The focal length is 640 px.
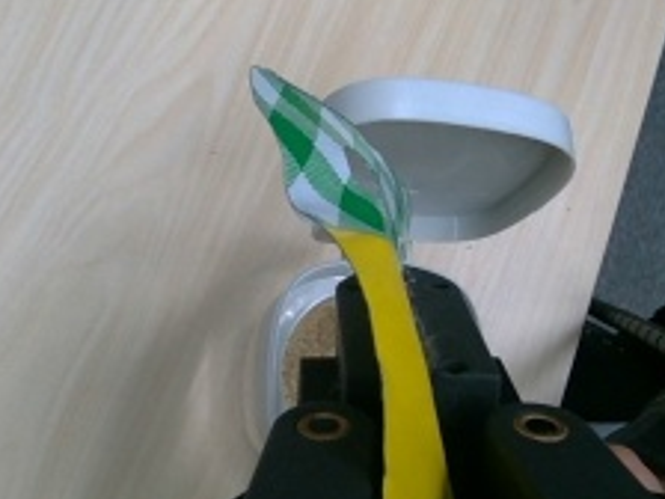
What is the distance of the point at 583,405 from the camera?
0.390m

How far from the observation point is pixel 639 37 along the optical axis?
1.356ft

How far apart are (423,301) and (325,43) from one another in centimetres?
28.3

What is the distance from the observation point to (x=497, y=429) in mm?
71

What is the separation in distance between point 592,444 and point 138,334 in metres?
0.257

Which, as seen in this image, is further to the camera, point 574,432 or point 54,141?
point 54,141

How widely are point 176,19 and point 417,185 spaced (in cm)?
20.5

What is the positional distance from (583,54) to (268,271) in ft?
0.788

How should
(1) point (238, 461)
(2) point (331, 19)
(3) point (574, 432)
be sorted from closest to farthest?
(3) point (574, 432)
(1) point (238, 461)
(2) point (331, 19)

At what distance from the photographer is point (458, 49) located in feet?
1.241

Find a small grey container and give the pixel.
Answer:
(298, 357)

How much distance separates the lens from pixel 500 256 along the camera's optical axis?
34.8 centimetres

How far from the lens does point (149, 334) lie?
297 mm

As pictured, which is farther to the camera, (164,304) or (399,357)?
(164,304)

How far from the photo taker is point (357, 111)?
154 millimetres

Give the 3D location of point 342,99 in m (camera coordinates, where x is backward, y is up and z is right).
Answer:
(-0.157, 0.036, 0.003)

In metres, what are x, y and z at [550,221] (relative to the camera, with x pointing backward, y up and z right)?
(-0.362, 0.016, 0.123)

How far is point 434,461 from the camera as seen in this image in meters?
0.071
